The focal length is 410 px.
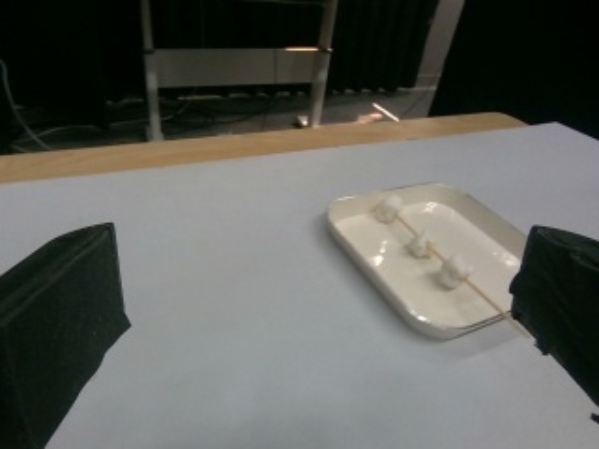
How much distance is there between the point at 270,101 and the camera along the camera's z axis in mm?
2131

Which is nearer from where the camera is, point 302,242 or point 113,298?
point 113,298

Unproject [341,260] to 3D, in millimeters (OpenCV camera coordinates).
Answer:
(32, 28, 316)

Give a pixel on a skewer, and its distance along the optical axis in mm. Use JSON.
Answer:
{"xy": [480, 292], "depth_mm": 299}

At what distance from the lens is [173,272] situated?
0.282 m

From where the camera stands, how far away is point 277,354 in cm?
24.0

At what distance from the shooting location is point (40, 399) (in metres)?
0.061

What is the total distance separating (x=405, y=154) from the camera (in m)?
0.482

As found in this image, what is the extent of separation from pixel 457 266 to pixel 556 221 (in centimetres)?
17.8

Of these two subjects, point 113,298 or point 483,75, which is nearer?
point 113,298

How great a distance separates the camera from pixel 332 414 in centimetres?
21.5

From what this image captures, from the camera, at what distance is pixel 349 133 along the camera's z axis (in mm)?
557

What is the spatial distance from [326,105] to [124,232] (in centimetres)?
199.4

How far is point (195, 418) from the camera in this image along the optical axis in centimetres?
20.2

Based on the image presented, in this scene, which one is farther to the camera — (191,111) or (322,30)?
(191,111)

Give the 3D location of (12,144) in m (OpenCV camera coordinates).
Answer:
(-1.062, -0.294, 1.428)

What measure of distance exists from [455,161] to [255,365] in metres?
0.361

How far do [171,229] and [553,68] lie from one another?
116.9 centimetres
